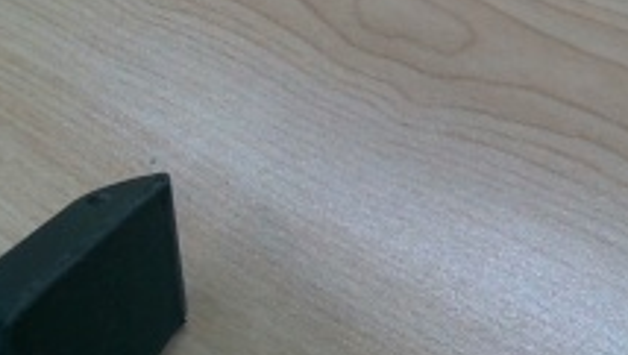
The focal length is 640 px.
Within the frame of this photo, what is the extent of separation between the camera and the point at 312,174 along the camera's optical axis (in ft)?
0.365

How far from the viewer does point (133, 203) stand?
0.078 meters

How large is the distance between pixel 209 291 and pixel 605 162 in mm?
69

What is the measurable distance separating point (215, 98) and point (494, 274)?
2.35 inches

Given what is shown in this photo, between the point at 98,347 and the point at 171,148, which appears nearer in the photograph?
the point at 98,347

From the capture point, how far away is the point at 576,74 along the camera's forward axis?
112mm

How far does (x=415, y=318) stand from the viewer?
0.317 ft

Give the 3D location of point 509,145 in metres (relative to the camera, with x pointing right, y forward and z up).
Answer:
(0.034, 0.108, 0.006)

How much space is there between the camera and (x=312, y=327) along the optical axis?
99 millimetres

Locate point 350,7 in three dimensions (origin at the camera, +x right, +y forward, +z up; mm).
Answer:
(8, 127, 34)

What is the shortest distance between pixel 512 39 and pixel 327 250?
5.4 cm

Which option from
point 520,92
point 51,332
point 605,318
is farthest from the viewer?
point 520,92

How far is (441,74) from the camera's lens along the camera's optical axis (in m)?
0.117

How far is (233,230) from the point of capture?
10.8 centimetres

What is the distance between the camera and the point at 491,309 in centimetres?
9.5

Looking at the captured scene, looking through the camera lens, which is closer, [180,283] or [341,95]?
[180,283]

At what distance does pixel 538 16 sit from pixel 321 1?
4.3cm

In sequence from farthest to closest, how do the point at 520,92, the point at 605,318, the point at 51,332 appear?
the point at 520,92 → the point at 605,318 → the point at 51,332

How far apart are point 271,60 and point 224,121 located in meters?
0.016

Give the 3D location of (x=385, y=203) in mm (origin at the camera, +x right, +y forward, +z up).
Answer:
(12, 106, -4)

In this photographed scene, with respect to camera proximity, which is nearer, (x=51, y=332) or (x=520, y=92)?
(x=51, y=332)

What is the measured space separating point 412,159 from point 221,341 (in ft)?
0.139

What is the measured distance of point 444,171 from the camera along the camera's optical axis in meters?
0.107
